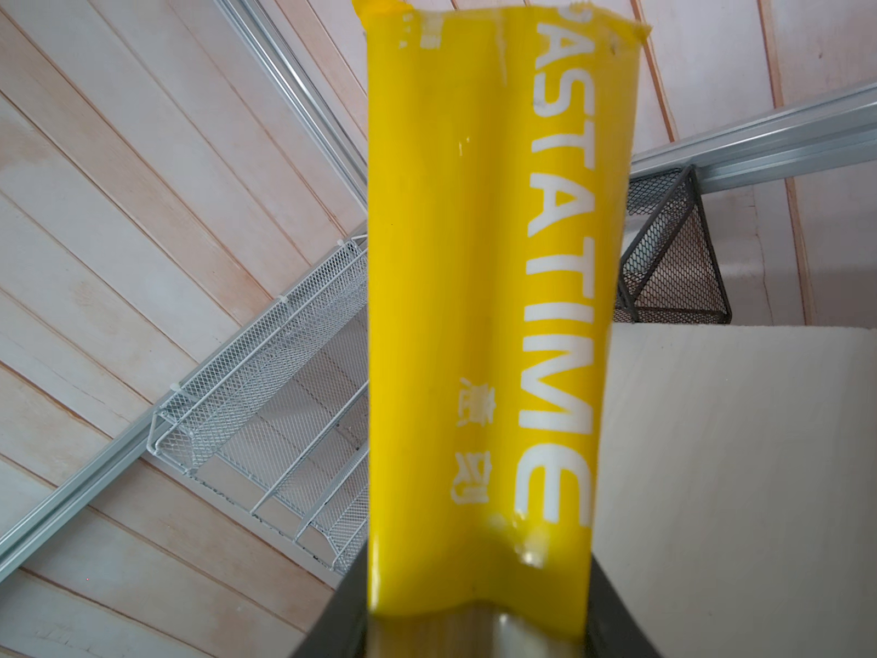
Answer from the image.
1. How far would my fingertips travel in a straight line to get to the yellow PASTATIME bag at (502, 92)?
9.3 centimeters
